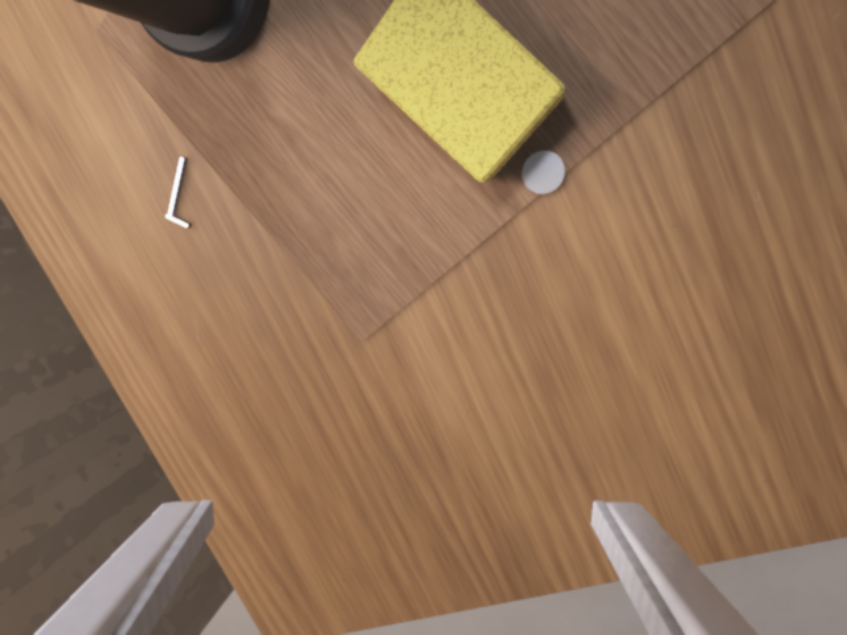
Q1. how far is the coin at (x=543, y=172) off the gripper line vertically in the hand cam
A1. up by 6.5 centimeters

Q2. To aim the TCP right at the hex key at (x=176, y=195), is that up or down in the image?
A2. up

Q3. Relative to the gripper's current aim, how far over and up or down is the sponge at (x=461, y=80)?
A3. right by 2.7 centimeters and up by 11.0 centimeters

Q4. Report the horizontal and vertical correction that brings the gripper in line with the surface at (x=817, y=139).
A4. right by 21.5 centimeters and up by 8.1 centimeters

